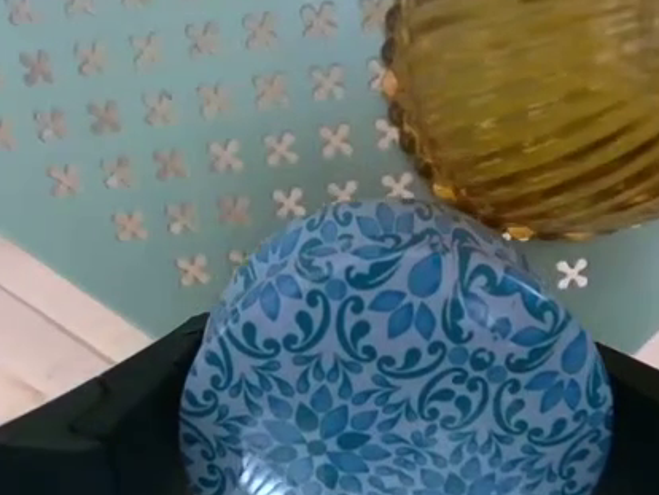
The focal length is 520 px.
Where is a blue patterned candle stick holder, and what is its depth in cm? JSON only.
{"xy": [397, 408], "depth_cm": 6.6}
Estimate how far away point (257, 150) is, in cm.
10.5
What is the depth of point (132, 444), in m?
0.065
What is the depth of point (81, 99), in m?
0.105
